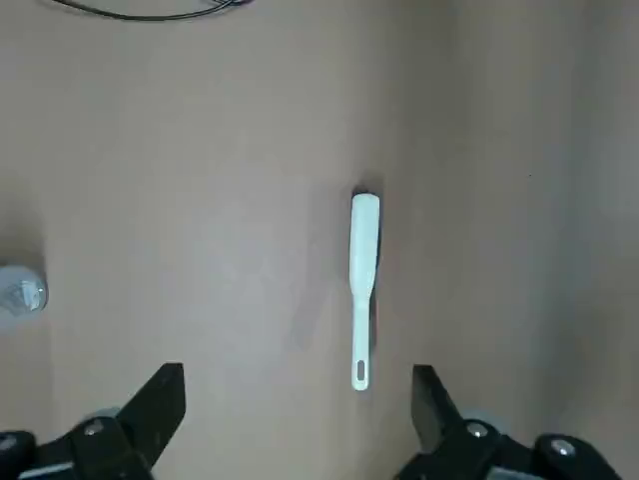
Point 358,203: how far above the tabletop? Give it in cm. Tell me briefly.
Measured up from the tabletop, point 358,203 is at 5.5 cm.
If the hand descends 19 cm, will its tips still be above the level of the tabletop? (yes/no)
yes
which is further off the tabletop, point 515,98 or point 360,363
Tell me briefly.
Of point 515,98 and point 360,363, point 360,363 is higher.
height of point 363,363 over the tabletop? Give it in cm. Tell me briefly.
Measured up from the tabletop, point 363,363 is at 8.3 cm.
